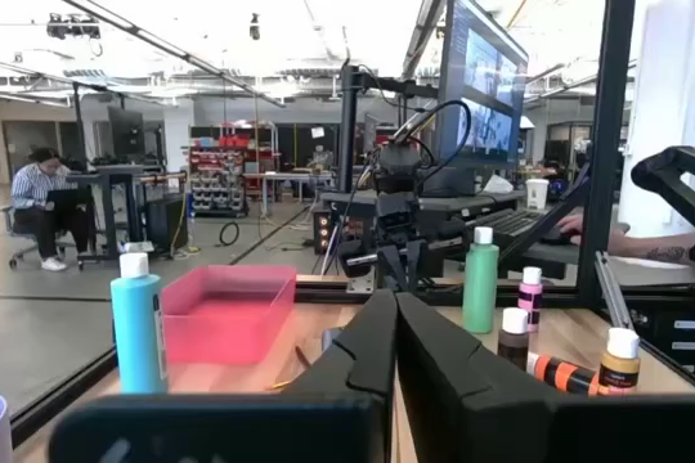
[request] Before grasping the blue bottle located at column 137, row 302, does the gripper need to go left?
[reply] yes
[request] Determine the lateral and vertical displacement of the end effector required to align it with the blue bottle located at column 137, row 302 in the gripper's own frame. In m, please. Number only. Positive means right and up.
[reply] -0.20, -0.12
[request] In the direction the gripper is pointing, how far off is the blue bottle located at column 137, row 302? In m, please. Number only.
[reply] 0.22
